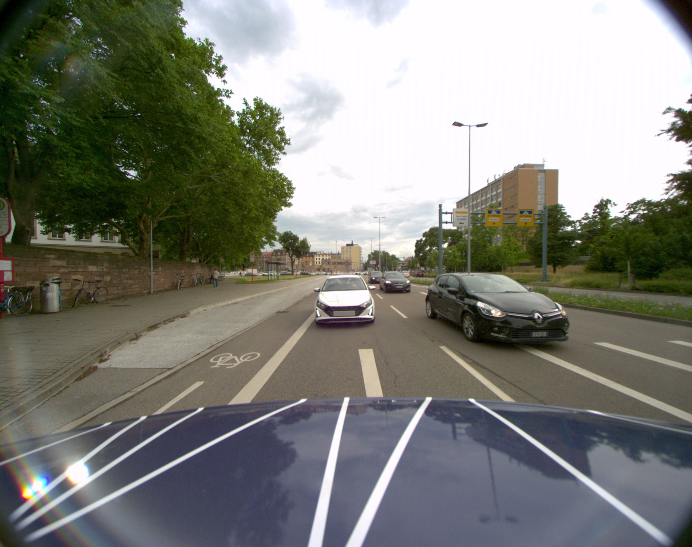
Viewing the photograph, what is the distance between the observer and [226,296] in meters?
15.1

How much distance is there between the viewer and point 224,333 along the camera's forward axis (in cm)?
701

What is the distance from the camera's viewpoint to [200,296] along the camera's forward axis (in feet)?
48.4

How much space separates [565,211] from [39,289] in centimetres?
5167

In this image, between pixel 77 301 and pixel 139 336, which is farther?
pixel 77 301

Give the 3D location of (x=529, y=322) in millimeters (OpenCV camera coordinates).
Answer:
(3316, 844, 4433)

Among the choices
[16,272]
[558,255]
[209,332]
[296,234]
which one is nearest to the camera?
[209,332]

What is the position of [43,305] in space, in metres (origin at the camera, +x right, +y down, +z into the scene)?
(-9.70, 0.93, 7.75)

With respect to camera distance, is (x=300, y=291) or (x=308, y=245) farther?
(x=308, y=245)

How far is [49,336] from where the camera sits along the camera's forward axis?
598cm

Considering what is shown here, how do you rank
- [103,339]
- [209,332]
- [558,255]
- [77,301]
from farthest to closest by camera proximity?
[558,255] > [77,301] > [209,332] > [103,339]

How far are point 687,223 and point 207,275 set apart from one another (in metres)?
51.0

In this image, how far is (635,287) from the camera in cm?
1630

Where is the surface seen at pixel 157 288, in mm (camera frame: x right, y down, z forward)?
(-12227, 759, 15637)

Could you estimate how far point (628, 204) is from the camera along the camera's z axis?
101ft

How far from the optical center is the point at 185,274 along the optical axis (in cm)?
2027

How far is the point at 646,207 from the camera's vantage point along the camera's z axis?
27.5 meters

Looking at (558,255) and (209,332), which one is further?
(558,255)

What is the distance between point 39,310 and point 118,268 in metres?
4.99

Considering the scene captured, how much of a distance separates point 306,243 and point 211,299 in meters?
49.0

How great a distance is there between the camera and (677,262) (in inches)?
860

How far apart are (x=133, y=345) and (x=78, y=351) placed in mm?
889

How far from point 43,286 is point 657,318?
1822cm
